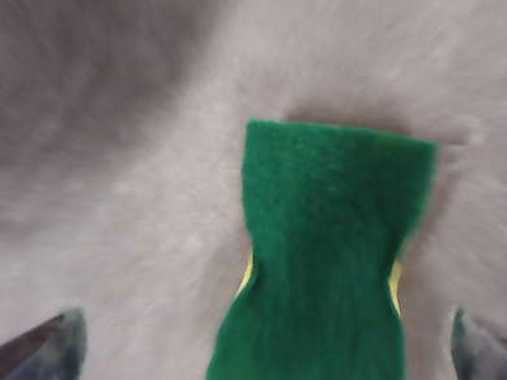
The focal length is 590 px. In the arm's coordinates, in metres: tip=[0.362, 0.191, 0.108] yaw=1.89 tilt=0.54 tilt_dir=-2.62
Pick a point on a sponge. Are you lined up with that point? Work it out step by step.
Sponge: at (310, 348)
Spot straight below the gripper: (291, 317)
Gap right in the picture ≈ 0.006 m
Gap up in the picture ≈ -0.009 m
Picture right, in the arm's axes = (cos(yaw), sin(yaw)) = (cos(1.89), sin(1.89)) = (-0.314, 0.949)
Picture up, in the arm's axes = (-sin(yaw), cos(yaw)) = (-0.949, -0.314)
Move = gap right · picture right + gap up · picture up = 0.006 · (-0.314, 0.949) + (-0.009) · (-0.949, -0.314) = (0.007, 0.009) m
Target = tip + move = (0.362, 0.191) + (0.007, 0.009) = (0.369, 0.200) m
Length of the move = √(0.007² + 0.009²) = 0.011 m
Lined up (within 0.02 m)? 0.011 < 0.02, so yes
